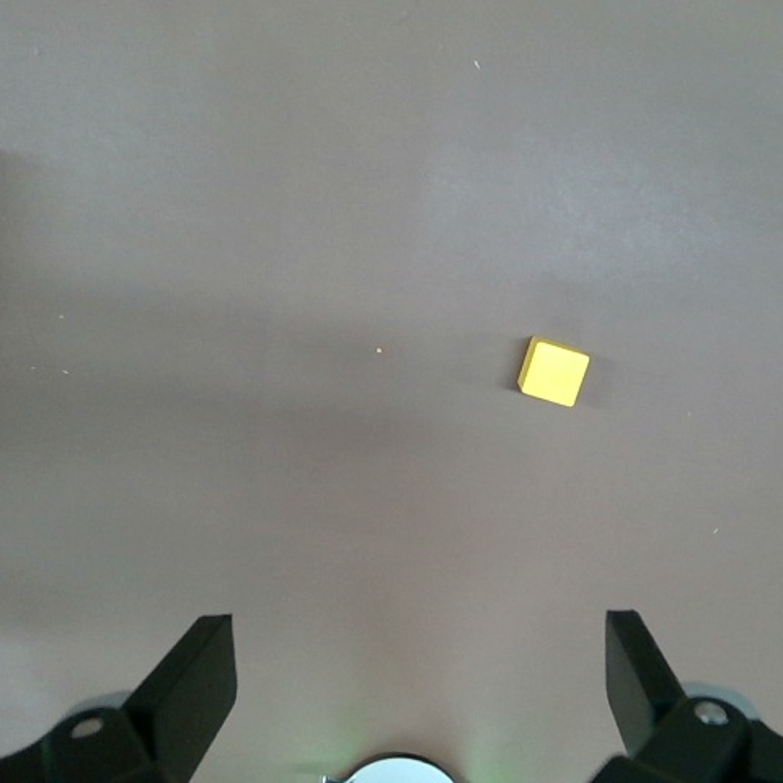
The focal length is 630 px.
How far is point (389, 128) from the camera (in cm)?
57.3
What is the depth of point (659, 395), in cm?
62.0
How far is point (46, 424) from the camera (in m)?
0.638
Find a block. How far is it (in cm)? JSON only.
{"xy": [555, 372], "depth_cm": 57.5}
